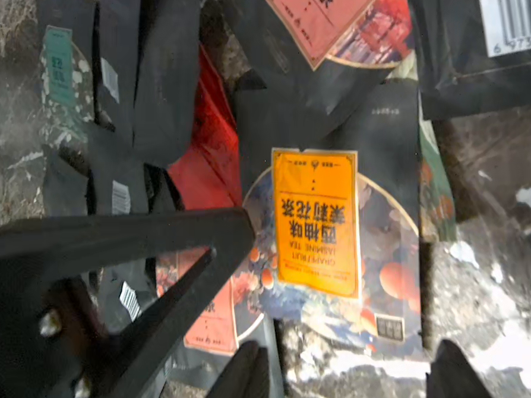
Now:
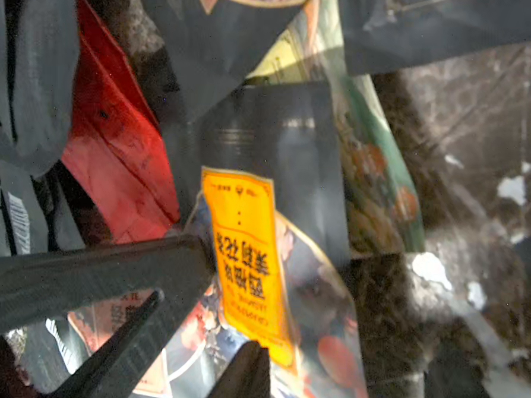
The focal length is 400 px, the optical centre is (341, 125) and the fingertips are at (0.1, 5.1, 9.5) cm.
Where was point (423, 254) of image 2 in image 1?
[456, 242]
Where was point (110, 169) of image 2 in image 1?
[198, 166]
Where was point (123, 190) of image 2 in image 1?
[206, 184]
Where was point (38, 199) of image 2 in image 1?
[145, 186]
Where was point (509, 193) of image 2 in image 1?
[524, 199]
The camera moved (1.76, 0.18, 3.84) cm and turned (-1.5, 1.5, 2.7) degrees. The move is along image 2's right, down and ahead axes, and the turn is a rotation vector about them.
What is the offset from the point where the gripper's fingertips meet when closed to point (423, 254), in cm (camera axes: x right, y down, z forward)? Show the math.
Match in image 1: (456, 242)
Lens distortion: small, but non-square pixels can throw off triangulation
Depth by eye ~ 9.5 cm
Right of the camera ~ 1.9 cm
Down from the camera ~ 2.9 cm
From the fingertips = (right, down, depth) - fingertips = (1.9, 2.9, 9.5) - (0.1, 5.1, 9.5) = (1.8, -2.2, 0.0) cm
Would closing now pinch that exact spot? no
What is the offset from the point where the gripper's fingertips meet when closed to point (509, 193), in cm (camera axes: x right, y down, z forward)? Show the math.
Match in image 1: (524, 199)
Lens distortion: small, but non-square pixels can throw off triangulation
Depth by eye ~ 8.3 cm
Right of the camera = (x - centre x) * depth / focal length = (509 - 341) * 8.3 / 400 = 3.5 cm
Down from the camera = (y - centre y) * depth / focal length = (193 - 125) * 8.3 / 400 = 1.4 cm
From the fingertips = (right, down, depth) - fingertips = (3.5, 1.4, 8.3) - (0.1, 5.1, 9.5) = (3.4, -3.7, -1.2) cm
Would closing now pinch that exact spot? no
